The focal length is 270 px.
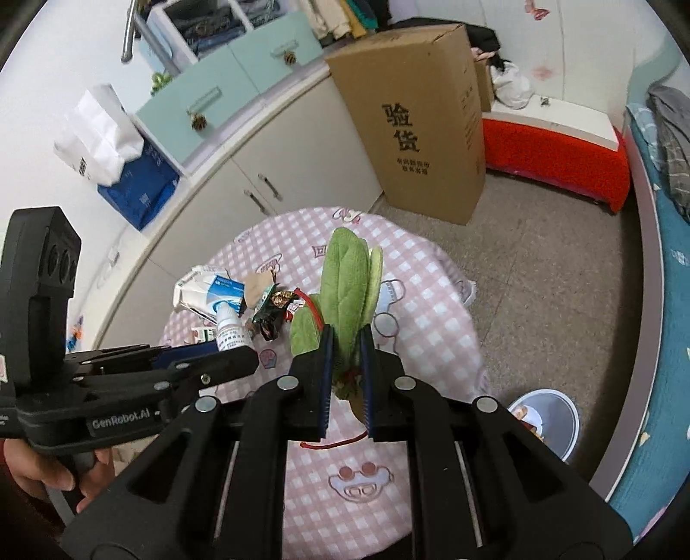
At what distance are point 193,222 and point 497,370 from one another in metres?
1.103

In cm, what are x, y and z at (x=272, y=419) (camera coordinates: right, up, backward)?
(-2.0, -4.2, -6.2)

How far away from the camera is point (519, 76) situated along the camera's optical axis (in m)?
0.804

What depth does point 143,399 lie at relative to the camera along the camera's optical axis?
0.217 ft

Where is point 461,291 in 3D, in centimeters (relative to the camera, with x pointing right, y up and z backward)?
(22.9, -5.3, -49.6)

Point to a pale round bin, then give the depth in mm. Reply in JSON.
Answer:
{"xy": [548, 422], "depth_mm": 532}

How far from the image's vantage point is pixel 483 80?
0.824 meters

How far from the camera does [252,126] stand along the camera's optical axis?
725 millimetres

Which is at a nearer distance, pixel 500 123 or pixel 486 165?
pixel 500 123

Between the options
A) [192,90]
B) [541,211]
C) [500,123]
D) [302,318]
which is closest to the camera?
[302,318]

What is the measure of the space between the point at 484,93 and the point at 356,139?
631mm

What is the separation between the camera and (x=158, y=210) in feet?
2.252

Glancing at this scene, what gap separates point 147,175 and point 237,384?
722 millimetres

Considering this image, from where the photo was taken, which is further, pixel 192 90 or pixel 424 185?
pixel 424 185

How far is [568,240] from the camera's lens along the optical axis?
2.906ft

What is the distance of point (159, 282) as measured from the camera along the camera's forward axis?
63.8 centimetres

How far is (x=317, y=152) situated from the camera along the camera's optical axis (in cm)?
93.6

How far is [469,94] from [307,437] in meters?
1.060
